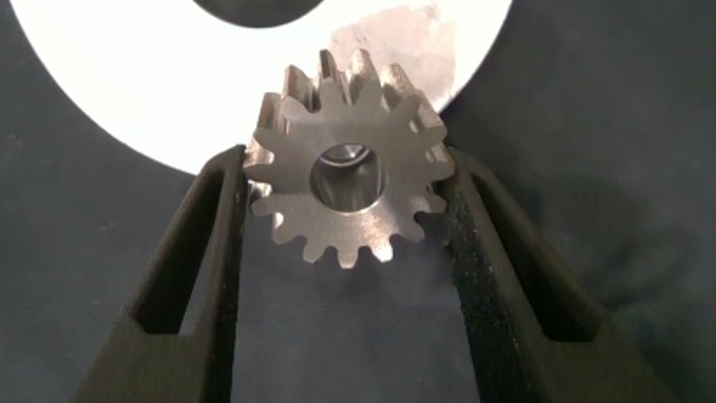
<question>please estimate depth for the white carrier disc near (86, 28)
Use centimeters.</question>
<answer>14.3 centimeters</answer>
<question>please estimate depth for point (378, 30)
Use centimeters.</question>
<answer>15.0 centimeters</answer>
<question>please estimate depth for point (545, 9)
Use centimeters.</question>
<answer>16.1 centimeters</answer>
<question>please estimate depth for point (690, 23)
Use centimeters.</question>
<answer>16.7 centimeters</answer>
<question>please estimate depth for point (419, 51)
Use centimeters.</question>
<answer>15.3 centimeters</answer>
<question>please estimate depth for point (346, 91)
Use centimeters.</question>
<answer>11.1 centimeters</answer>
